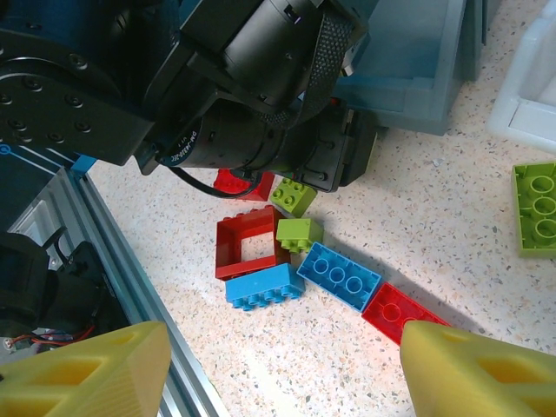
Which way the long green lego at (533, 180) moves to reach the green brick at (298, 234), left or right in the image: left.
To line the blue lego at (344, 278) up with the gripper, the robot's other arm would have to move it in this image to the left.
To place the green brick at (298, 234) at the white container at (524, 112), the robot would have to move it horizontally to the right in the image.
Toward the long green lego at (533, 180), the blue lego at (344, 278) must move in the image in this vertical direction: up.
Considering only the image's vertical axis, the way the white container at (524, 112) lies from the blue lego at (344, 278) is up.
